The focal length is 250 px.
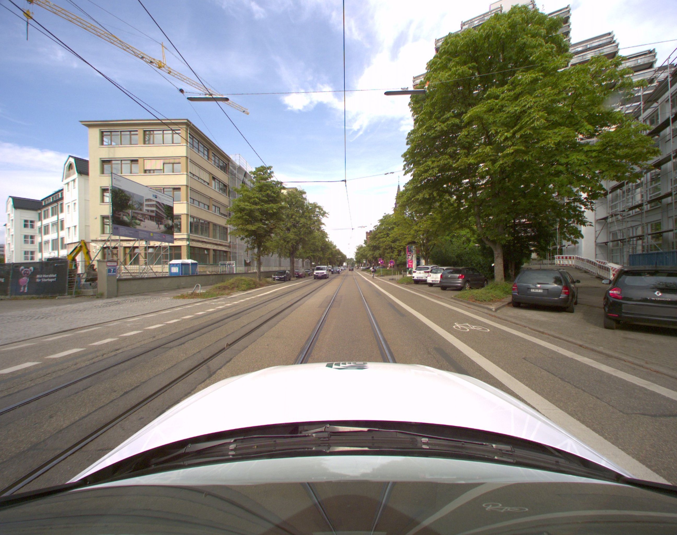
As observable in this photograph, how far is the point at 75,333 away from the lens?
6584 mm

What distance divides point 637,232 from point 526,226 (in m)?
9.33

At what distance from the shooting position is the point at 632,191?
18.7 metres

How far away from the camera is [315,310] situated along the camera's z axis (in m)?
8.93

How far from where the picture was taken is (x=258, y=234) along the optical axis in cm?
2459

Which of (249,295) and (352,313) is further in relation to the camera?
(249,295)

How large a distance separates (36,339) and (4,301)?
12109 mm

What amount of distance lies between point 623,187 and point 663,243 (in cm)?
883

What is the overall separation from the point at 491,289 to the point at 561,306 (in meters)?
3.27

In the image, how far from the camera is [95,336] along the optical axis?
6103 mm

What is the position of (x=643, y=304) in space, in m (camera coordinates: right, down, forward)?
(6.63, 0.85, 5.60)

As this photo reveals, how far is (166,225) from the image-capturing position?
18.5m

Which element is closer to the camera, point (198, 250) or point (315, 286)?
point (315, 286)

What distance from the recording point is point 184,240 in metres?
33.8

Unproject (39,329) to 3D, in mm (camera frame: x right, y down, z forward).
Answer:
(-8540, 1757, 7112)

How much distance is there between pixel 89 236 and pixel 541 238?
165ft

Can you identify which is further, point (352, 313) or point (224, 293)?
point (224, 293)

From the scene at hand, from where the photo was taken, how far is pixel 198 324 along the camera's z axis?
7111 millimetres

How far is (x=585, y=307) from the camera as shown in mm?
9424

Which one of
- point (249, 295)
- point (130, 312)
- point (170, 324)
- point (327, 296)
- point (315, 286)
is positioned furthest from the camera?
point (315, 286)

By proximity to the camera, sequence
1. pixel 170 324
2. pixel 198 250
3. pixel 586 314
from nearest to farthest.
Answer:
pixel 170 324 → pixel 586 314 → pixel 198 250

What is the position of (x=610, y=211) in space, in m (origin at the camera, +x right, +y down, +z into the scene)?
(22.95, -4.63, 21.78)

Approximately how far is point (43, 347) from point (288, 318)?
511cm
